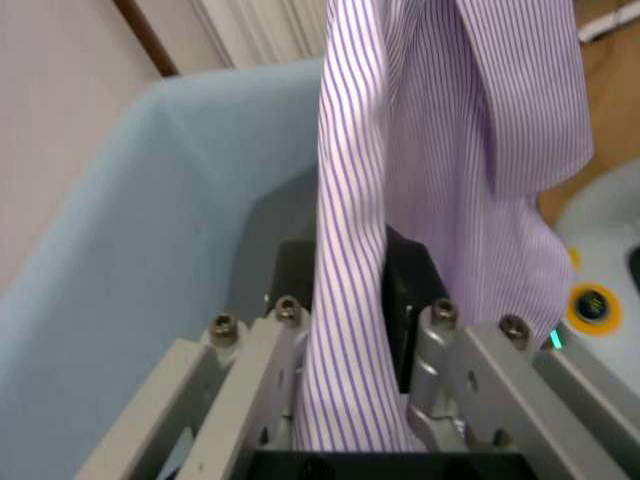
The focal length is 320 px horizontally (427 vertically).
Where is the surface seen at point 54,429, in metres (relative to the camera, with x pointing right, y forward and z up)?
(-0.394, 0.478, -0.210)

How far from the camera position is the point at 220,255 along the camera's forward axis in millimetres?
875

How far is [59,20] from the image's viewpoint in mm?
712

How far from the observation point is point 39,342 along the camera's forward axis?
0.492 m

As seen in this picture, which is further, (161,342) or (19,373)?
(161,342)

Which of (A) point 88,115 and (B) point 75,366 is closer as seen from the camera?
(B) point 75,366

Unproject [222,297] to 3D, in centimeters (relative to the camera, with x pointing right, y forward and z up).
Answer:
(-25.0, 84.6, -10.9)

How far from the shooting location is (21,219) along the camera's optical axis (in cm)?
55.5

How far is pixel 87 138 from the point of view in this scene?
69.8 centimetres

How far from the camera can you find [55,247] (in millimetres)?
558

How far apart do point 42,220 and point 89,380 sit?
241mm

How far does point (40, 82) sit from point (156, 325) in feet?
1.417

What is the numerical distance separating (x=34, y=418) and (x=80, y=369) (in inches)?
2.94

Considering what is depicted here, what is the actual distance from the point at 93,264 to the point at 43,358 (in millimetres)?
142

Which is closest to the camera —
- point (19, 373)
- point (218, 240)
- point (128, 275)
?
point (19, 373)

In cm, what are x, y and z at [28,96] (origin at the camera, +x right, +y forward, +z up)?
(-55.8, 61.6, 21.0)

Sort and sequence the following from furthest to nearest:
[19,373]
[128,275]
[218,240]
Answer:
[218,240], [128,275], [19,373]

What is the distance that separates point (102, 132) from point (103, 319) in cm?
34.9

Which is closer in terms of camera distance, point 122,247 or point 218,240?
point 122,247

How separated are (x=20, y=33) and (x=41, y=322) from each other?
1.472 ft

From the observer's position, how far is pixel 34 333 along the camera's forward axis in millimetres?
493

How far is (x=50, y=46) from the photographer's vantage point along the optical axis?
2.227 feet

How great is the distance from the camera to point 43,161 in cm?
60.8
